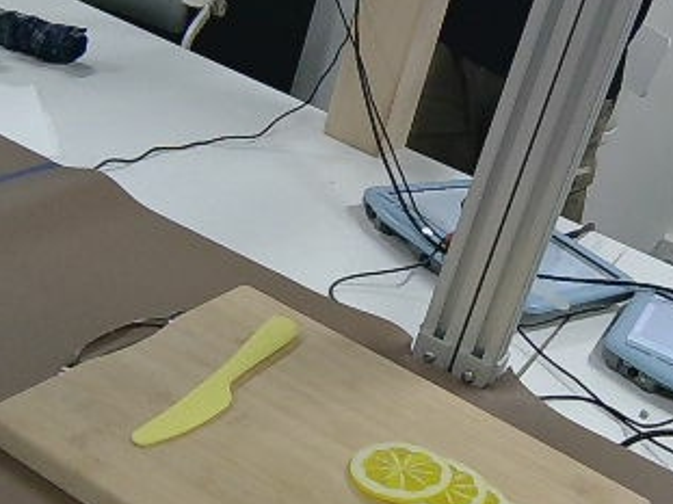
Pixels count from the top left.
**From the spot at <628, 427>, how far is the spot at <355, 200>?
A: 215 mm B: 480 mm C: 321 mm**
B: 480 mm

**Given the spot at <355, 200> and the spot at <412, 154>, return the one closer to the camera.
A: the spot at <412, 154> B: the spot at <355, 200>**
B: the spot at <355, 200>

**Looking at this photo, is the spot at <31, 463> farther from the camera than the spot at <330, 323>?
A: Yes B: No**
B: No

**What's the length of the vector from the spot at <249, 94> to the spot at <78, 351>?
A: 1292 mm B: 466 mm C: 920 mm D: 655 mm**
C: 920 mm

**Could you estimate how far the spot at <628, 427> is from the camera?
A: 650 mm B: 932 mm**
B: 932 mm

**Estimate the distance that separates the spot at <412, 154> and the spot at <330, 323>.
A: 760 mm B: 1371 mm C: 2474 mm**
A: 760 mm

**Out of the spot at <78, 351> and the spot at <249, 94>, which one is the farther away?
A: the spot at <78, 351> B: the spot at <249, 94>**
B: the spot at <249, 94>

